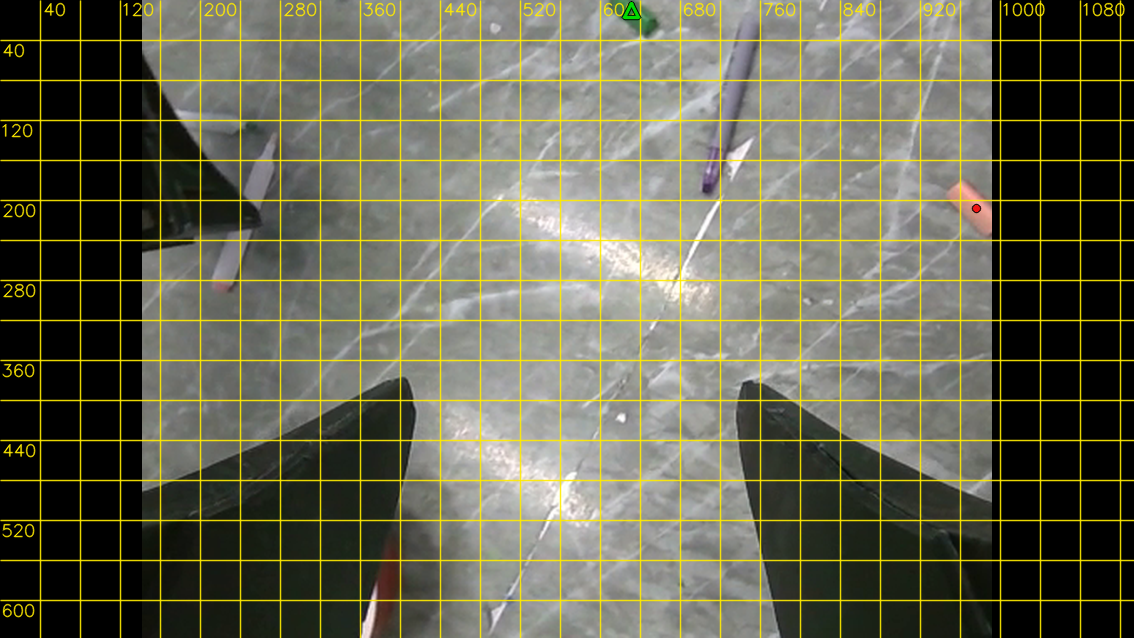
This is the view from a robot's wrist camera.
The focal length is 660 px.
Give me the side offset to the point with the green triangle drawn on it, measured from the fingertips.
right by 2.5 centimeters
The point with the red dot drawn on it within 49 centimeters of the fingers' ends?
yes
